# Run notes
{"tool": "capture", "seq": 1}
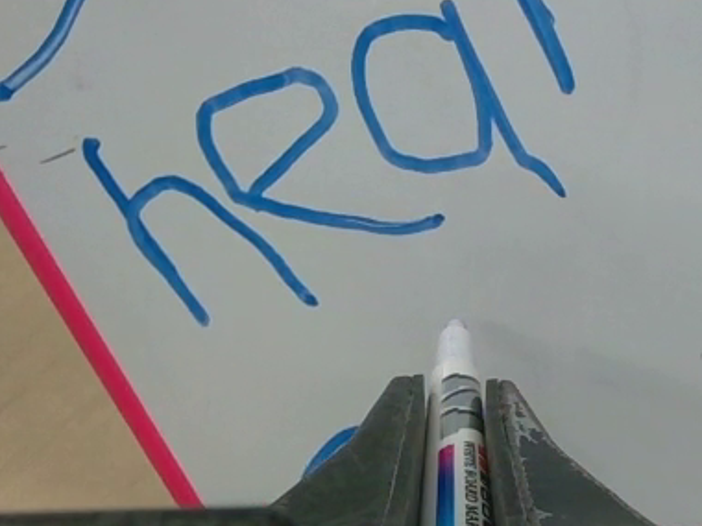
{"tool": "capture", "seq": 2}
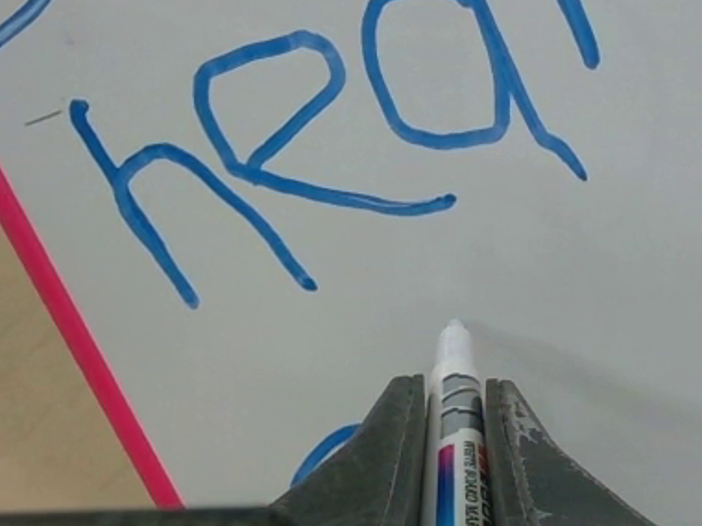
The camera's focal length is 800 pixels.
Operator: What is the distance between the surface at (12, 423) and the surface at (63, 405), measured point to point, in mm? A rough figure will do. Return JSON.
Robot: {"result_mm": 24}
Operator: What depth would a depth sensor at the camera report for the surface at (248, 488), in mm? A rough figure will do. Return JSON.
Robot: {"result_mm": 207}
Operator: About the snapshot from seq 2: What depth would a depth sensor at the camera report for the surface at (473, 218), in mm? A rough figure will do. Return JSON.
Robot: {"result_mm": 190}
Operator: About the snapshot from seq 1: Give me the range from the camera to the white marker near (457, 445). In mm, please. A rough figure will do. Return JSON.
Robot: {"result_mm": 116}
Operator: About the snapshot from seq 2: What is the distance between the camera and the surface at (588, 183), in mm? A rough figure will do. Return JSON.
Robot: {"result_mm": 187}
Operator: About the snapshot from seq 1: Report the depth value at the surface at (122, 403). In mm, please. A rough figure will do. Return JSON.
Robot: {"result_mm": 219}
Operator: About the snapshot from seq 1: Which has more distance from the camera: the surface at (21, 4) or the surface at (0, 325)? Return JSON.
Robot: {"result": "surface at (0, 325)"}
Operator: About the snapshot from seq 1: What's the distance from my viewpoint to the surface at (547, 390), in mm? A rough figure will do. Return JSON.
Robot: {"result_mm": 211}
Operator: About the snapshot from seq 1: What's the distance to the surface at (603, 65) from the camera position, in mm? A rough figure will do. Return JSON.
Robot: {"result_mm": 196}
